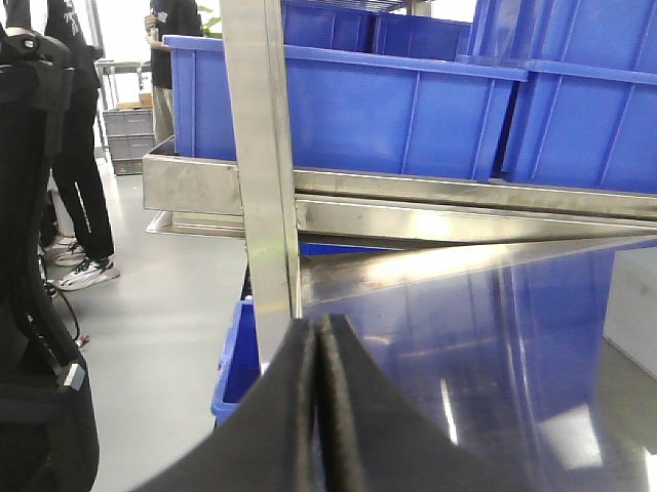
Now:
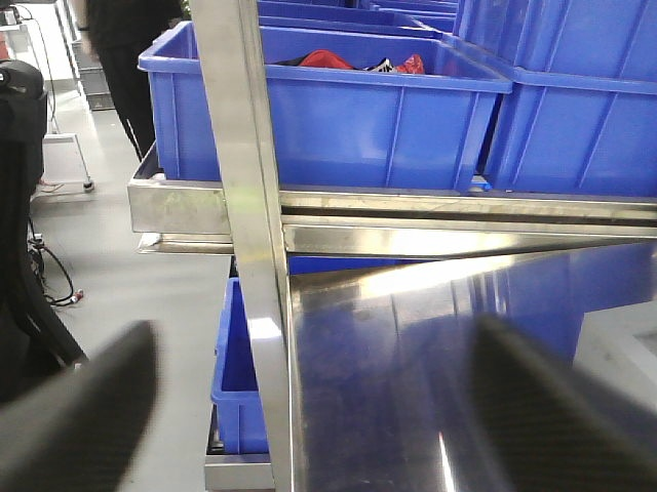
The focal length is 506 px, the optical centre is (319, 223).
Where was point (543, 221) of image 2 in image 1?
[565, 213]
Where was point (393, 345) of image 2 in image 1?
[408, 304]
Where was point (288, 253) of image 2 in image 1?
[300, 234]
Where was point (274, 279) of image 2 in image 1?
[284, 261]
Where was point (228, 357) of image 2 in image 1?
[232, 373]
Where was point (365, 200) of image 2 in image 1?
[380, 183]
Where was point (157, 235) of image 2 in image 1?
[167, 215]
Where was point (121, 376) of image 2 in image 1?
on the gripper
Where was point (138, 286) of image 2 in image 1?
[144, 333]
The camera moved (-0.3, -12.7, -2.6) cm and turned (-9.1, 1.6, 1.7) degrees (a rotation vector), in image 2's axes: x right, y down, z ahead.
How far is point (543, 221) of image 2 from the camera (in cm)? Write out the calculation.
Match in image 1: (565, 213)
Lens distortion: small
With the camera's turn undone = (565, 213) rotated by (9.1, -1.6, -1.7) degrees = (550, 125)
Disparity in y = 125 - 221 = -96 px
Pixels from centre = 125 - 223 = -98 px
Depth = (focal length · move down - pixels from centre · move ahead) / disparity = (506 · (-12.7) - (-98) · (-2.6)) / (-96) = (-6426.2 - 254.8) / (-96) = -6681 / (-96) = 69.6 cm
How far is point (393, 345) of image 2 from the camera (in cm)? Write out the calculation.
Match in image 1: (408, 304)
Lens distortion: small
With the camera's turn undone = (408, 304) rotated by (9.1, -1.6, -1.7) degrees = (394, 220)
Disparity in y = 220 - 345 = -125 px
Pixels from centre = 220 - 223 = -3 px
Depth = (focal length · move down - pixels from centre · move ahead) / disparity = (506 · (-12.7) - (-3) · (-2.6)) / (-125) = (-6426.2 - 7.8) / (-125) = -6434 / (-125) = 51.5 cm
